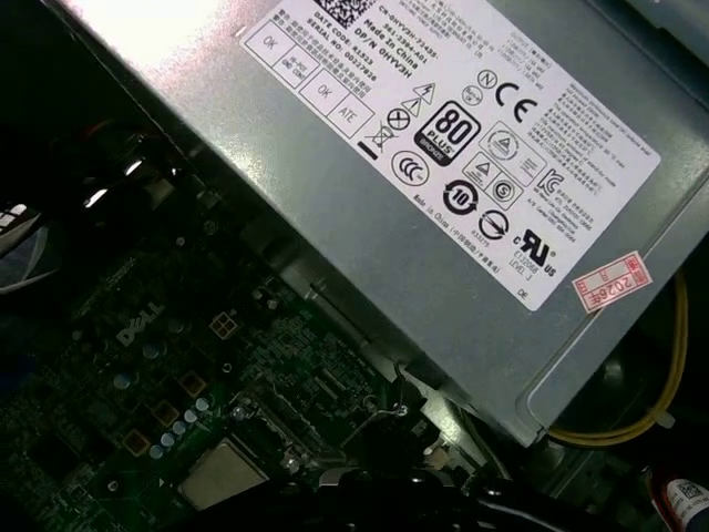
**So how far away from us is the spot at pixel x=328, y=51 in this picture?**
That's 8.6 centimeters.

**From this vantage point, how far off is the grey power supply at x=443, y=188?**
I'd say 8.5 centimeters.

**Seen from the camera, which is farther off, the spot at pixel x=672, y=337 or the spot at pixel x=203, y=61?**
Farther: the spot at pixel x=672, y=337

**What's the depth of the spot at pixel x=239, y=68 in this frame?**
That's 8.5 centimeters.

